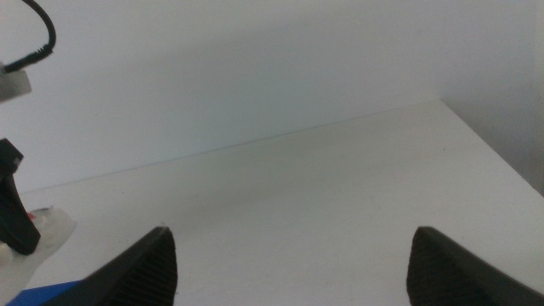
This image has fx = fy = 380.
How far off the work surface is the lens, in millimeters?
around 258 millimetres

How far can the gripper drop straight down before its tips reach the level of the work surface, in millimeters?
around 177 millimetres

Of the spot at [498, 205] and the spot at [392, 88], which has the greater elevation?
the spot at [392, 88]

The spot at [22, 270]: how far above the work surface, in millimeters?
around 98 millimetres

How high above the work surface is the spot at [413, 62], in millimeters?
around 71 millimetres

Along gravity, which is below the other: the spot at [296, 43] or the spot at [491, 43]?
the spot at [491, 43]

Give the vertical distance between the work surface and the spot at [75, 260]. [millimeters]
around 0 millimetres

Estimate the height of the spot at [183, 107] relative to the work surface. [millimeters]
around 90 millimetres

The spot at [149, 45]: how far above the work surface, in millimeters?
around 196 millimetres

